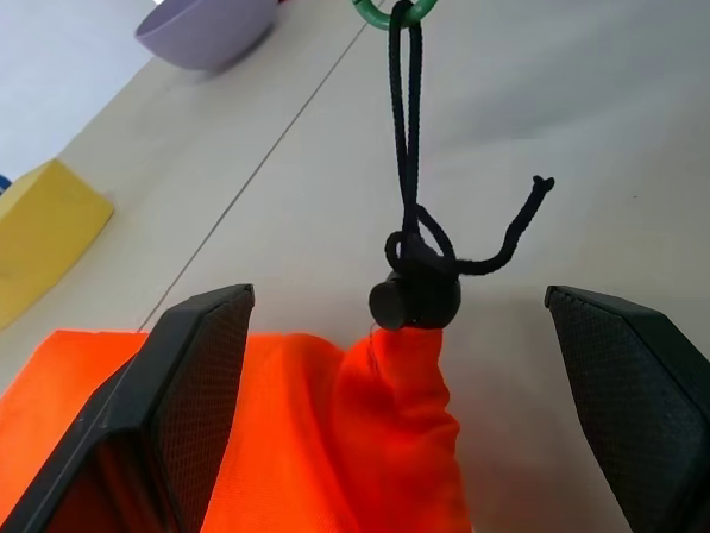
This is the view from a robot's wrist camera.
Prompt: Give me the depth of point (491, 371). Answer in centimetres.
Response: 11.1

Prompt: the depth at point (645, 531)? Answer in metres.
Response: 0.068

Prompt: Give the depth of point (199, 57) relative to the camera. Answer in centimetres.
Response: 38.2

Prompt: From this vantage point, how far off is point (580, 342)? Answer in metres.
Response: 0.089

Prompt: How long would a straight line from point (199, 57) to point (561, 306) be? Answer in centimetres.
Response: 37.7

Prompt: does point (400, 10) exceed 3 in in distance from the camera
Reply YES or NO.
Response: YES

